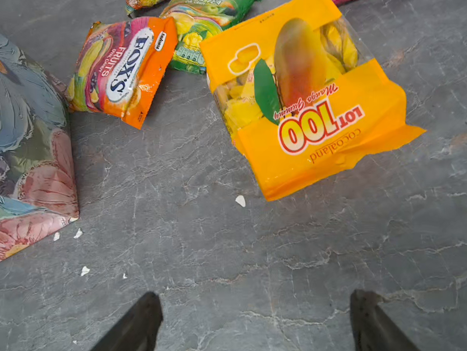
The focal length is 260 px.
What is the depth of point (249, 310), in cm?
22.3
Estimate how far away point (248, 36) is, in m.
0.248
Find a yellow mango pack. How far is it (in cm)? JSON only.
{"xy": [312, 105], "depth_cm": 20.9}
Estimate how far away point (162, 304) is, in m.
0.243
